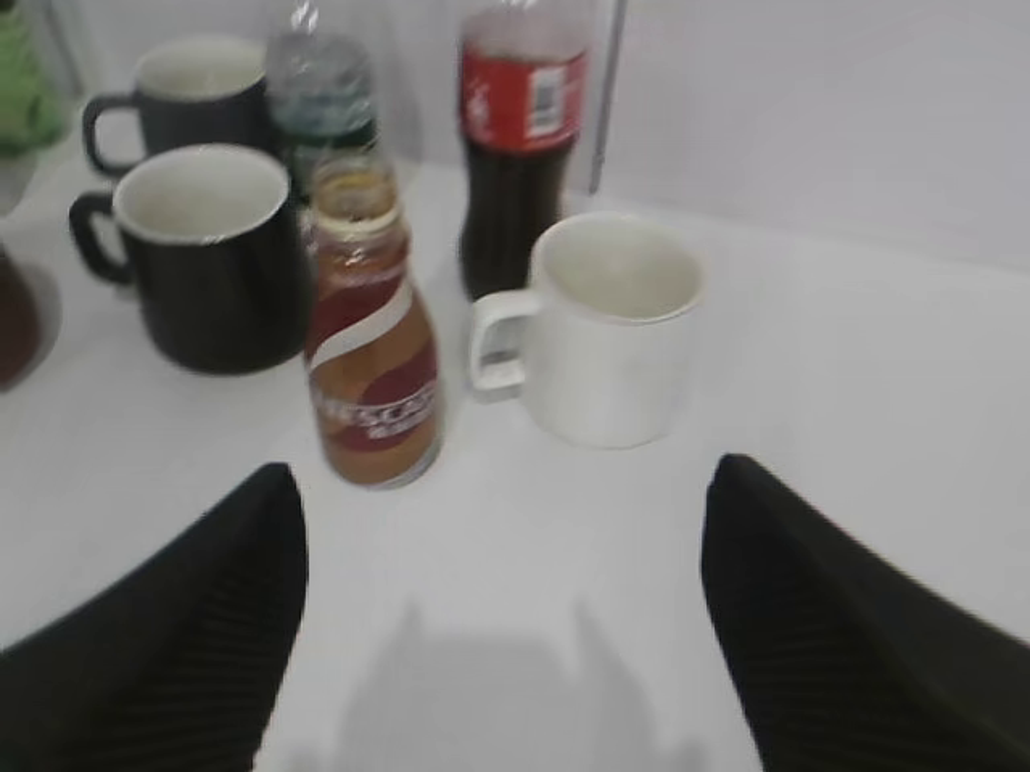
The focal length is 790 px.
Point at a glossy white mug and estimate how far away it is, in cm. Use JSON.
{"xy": [615, 330], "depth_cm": 31.4}
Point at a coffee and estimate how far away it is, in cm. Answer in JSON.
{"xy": [370, 346], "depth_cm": 28.1}
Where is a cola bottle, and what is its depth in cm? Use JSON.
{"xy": [517, 137], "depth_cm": 35.3}
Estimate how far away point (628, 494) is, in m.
0.346
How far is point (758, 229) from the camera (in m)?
0.500
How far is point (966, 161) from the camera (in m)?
0.443
